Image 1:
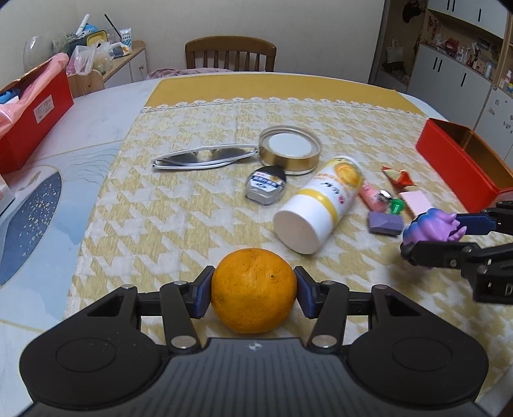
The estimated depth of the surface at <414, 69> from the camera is 1.854 m.
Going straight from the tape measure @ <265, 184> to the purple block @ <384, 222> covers 0.127 m.
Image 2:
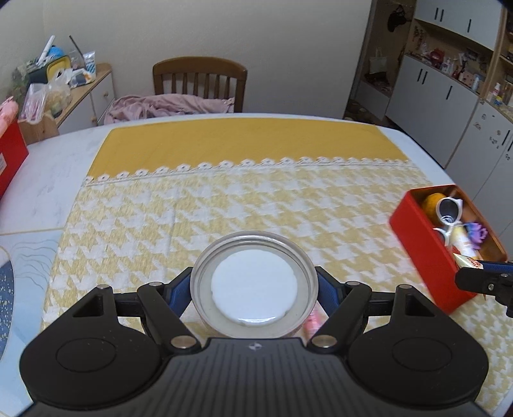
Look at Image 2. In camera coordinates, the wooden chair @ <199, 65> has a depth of 0.893 m.
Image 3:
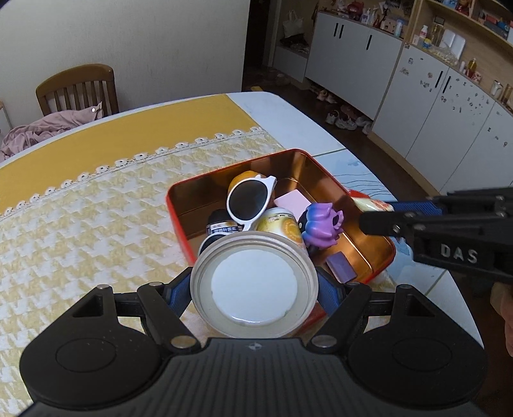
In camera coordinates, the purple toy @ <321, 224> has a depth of 0.240 m.
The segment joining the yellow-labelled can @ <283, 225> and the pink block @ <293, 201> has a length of 0.077 m.
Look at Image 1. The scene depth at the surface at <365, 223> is 0.232 m.
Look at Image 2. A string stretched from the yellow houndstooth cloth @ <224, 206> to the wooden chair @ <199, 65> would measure 0.876 m.
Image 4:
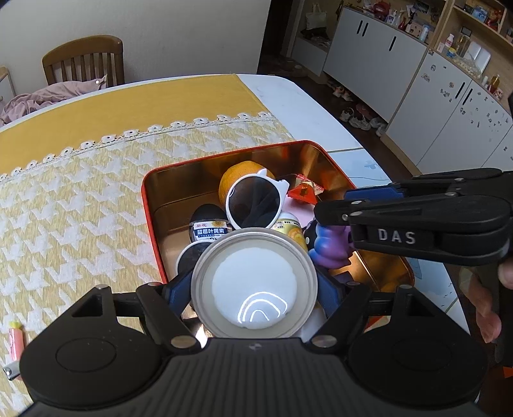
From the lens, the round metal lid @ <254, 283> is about 0.133 m away.
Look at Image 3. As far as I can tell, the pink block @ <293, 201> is 0.305 m from the camera.
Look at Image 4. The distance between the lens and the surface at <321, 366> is 0.050 m.
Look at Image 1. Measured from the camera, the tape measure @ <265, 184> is 0.237 m away.
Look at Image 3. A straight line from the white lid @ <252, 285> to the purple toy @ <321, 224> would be 0.132 m long.
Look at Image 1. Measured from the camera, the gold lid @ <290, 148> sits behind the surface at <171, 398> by 0.238 m.
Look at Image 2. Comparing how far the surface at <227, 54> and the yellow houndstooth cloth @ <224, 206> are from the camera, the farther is the surface at <227, 54>.
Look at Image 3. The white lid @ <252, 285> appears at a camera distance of 0.133 m.
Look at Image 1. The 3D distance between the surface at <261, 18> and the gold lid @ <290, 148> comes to 1.092 m.
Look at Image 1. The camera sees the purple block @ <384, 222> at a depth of 0.216 m.
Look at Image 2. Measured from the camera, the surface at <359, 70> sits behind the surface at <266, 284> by 2.360 m.
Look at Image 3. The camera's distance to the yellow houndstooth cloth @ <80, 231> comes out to 0.259 m.
